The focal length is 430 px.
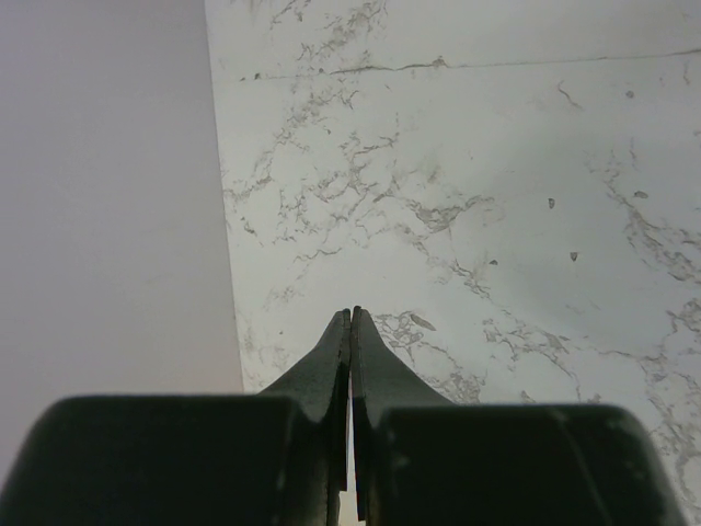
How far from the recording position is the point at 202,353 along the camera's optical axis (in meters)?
0.463

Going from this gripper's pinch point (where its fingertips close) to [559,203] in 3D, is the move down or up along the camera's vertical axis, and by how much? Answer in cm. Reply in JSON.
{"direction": "up", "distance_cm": 4.3}

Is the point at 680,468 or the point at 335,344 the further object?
the point at 680,468

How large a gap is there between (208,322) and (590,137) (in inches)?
15.87

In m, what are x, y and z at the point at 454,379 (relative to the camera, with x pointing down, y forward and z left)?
(0.064, 0.238, -0.054)

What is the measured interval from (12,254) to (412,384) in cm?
37.1

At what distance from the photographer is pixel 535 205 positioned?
0.584 ft

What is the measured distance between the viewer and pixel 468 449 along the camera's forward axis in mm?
32

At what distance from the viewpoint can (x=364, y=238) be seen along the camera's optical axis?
0.271 meters

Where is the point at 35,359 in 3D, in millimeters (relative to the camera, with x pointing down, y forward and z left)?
(80, 358, 271)

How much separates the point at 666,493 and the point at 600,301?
0.154 metres

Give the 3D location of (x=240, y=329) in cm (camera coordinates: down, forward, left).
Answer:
(7.1, 47.7, 12.9)

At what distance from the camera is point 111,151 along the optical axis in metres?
0.354

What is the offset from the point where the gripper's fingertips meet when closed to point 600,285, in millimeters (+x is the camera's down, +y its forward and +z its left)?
(-11, 15, -96)

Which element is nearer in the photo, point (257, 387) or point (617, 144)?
point (617, 144)

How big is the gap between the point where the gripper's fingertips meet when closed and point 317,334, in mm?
202

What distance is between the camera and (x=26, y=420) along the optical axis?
0.366 metres

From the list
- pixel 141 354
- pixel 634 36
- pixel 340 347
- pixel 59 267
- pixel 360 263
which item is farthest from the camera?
pixel 141 354

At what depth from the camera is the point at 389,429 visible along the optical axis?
3.5 cm

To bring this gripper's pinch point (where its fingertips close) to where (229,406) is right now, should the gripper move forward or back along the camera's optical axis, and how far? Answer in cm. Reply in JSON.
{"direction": "back", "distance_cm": 11.5}

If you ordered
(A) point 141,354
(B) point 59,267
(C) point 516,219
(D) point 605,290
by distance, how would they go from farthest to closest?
(A) point 141,354
(B) point 59,267
(C) point 516,219
(D) point 605,290

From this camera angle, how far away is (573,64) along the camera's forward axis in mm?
154

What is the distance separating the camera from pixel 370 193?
10.10 inches

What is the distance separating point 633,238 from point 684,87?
1.97 inches

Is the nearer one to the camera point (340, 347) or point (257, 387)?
point (340, 347)

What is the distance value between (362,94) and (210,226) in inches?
9.69

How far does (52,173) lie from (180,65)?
138mm
